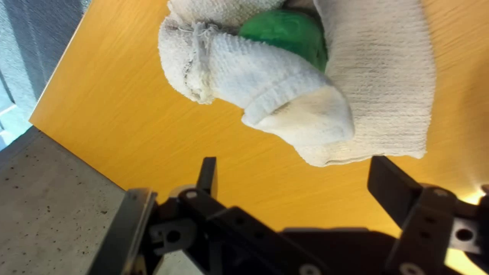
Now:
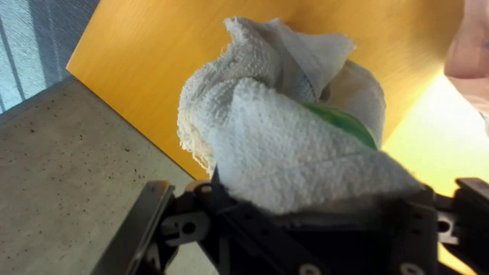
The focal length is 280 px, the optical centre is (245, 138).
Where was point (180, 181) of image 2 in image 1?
hidden
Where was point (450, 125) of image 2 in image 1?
hidden
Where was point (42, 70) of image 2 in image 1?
[20, 51]
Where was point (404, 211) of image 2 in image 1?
on the gripper
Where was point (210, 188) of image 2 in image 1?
on the gripper
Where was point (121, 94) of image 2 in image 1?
[95, 152]
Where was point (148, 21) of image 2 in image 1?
[120, 93]
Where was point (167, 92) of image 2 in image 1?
[148, 159]
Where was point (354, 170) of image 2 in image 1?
moved
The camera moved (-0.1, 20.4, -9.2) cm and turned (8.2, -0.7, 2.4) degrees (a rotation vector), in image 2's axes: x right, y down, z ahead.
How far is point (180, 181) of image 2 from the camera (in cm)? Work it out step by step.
Same point in image 1: hidden, so can't triangulate
Depth ≈ 67.9 cm
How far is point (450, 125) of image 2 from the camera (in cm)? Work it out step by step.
Same point in image 1: hidden, so can't triangulate
Depth ≈ 45.4 cm
